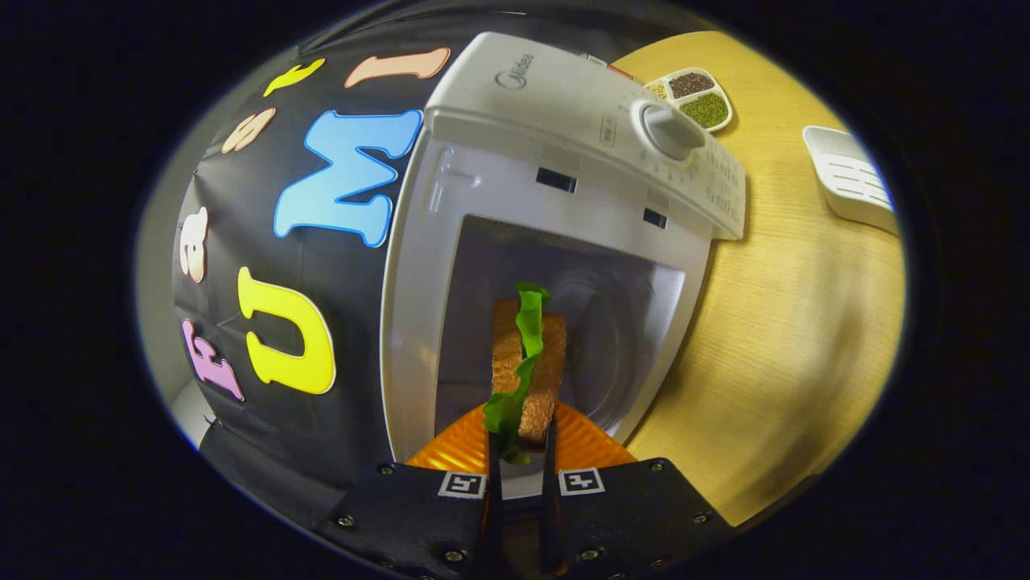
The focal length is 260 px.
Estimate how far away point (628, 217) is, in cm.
13.6
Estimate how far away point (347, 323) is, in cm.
43.6
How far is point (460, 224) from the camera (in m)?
0.11
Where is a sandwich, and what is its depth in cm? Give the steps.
Position in the image: (527, 329)
Opposite edges: (493, 370), (561, 377)
Size in the image = √((561 − 493)² + (377 − 370)²) = 68 px
True size ≈ 3.2 cm
Distance from the camera = focal length × true size ÷ size in the image = 260 × 3.2 ÷ 68 = 12.2 cm
